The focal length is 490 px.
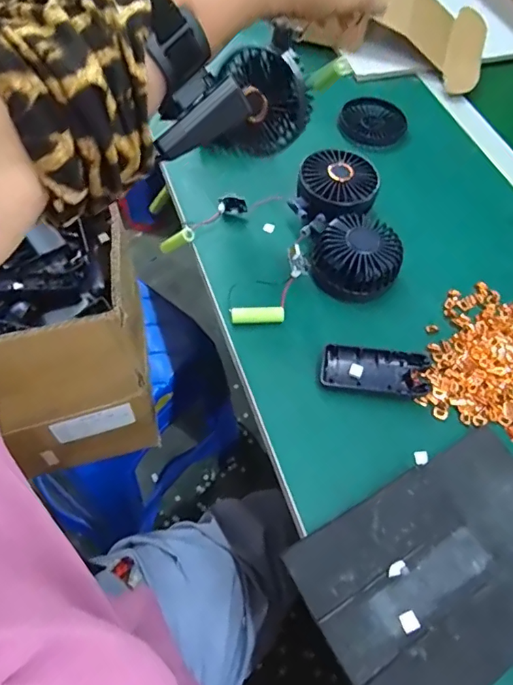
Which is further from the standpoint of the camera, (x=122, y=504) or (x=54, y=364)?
(x=122, y=504)

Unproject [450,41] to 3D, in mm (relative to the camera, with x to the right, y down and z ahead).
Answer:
(284, -441, 718)

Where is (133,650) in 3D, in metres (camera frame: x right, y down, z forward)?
(-0.057, 0.141, 0.225)

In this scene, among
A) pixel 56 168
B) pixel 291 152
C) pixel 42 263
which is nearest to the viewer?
pixel 56 168

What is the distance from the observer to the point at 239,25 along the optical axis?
0.313 metres

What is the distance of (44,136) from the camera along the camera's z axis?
25.6 centimetres

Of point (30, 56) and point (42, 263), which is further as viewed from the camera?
point (42, 263)

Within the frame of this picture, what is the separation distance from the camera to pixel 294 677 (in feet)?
3.042

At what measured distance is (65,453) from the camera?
0.547m

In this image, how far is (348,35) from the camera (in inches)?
26.99

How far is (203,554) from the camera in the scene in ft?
1.823

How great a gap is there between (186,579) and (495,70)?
83.5 cm

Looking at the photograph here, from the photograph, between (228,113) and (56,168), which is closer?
(56,168)

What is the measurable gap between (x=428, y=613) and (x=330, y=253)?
1.018 feet

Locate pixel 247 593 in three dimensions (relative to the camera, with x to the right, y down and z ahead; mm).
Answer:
(-10, 282, 550)

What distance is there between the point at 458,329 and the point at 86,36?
1.288 ft

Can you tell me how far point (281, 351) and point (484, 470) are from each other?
0.204 metres

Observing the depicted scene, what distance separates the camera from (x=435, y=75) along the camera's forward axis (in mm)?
688

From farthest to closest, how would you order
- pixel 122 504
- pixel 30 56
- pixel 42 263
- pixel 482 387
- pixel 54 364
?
1. pixel 122 504
2. pixel 42 263
3. pixel 482 387
4. pixel 54 364
5. pixel 30 56

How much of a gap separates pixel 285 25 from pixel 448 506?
396mm

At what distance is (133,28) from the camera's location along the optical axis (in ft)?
0.873

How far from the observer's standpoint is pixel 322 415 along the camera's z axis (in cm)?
47.1

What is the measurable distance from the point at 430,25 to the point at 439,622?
761 millimetres
